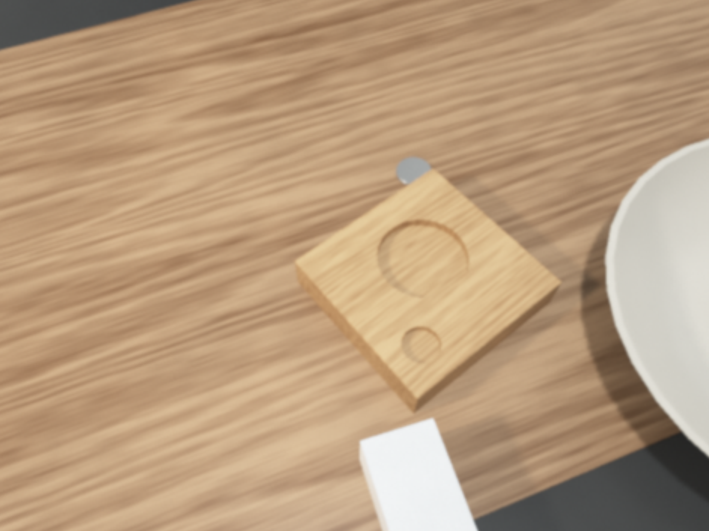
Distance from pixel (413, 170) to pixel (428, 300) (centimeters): 8.7
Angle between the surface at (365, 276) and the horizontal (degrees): 0
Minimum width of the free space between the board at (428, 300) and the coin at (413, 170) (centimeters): 0.5
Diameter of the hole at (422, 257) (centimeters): 4.1
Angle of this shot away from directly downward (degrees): 31
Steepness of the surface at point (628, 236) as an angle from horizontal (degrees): 53
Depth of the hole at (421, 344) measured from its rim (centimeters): 0.4
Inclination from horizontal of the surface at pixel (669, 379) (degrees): 37
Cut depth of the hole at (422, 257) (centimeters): 0.5
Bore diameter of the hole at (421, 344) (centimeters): 1.7
